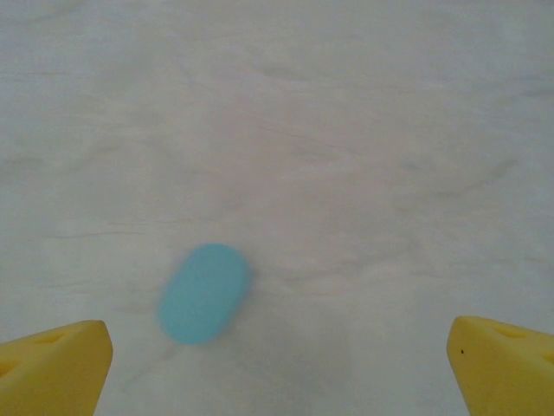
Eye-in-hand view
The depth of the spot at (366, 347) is 20.5 centimeters.
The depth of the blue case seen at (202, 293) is 18.9 centimeters.
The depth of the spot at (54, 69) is 25.7 centimeters.
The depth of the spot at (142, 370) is 20.1 centimeters.
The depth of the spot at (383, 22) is 26.9 centimeters.
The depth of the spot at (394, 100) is 25.0 centimeters.
